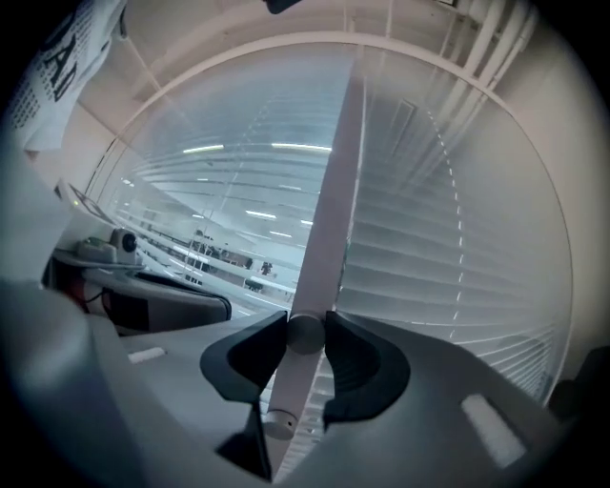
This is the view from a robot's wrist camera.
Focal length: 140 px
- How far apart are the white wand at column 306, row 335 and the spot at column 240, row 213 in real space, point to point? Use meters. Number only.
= 0.166
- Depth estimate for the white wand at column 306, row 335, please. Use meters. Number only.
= 0.097
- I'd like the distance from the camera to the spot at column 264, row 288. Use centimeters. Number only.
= 15.6
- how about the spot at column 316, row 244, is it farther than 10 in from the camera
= no
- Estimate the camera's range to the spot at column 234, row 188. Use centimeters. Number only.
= 19.7
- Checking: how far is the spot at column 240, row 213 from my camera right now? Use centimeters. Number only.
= 18.5
